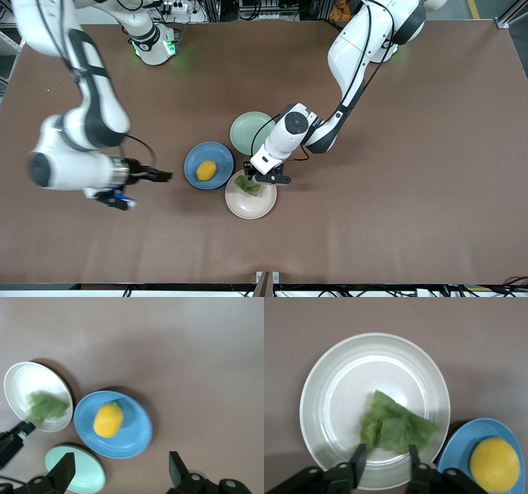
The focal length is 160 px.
In terms of distance to the camera, which is greater: the green plate near <82, 474> or the blue plate near <132, 433>? green plate
Can you tell if the lemon near <108, 420> is closer to the camera than the lettuce near <47, 407>? True or false? True
Need depth of pixel <170, 379> from the camera. Answer in millimeters. Roughly is fine. Just the number. 347
distance from camera to the beige plate near <24, 379>? Answer in millimeters. Roughly is fine. Just the number. 422
Next, the distance between the lettuce near <47, 407> and the beige plate near <24, 379>. Answer in millimeters. Roughly is fine. Just the number. 95
